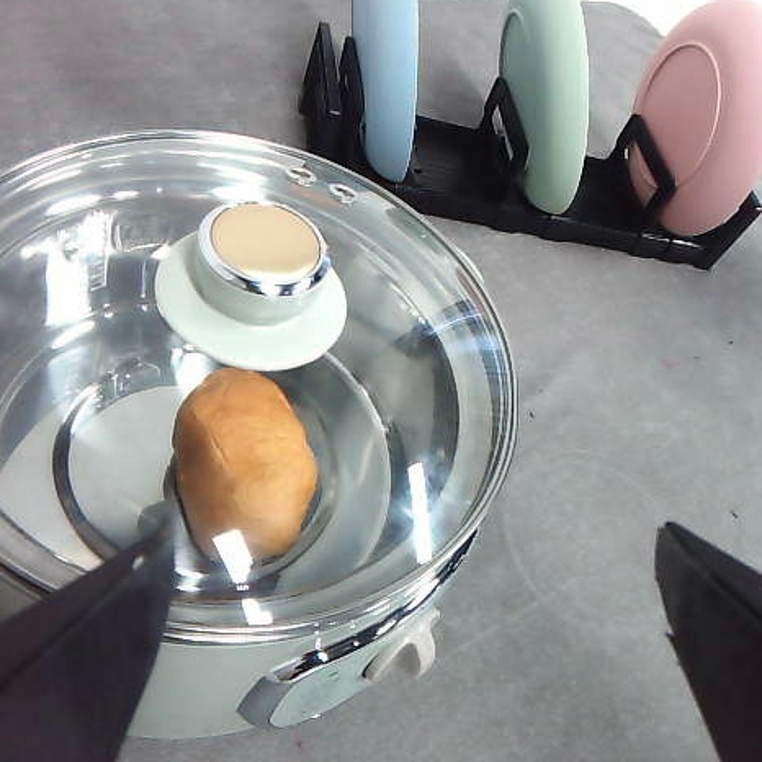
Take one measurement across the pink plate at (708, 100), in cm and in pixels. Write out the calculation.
Actual span ≈ 17.2 cm
Opposite edges: (691, 11), (737, 207)
Span in pixels = √((737 - 691)² + (207 - 11)²) = 201 px
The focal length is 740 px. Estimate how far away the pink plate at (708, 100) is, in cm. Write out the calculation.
Distance from the camera = focal length · actual span / span in pixels = 740 · 17.2 / 201 = 63.3 cm
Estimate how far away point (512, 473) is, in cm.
50.0
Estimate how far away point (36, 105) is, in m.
0.552
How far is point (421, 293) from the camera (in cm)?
38.3
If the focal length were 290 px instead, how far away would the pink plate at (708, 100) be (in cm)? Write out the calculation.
Distance from the camera = focal length · actual span / span in pixels = 290 · 17.2 / 201 = 24.8 cm
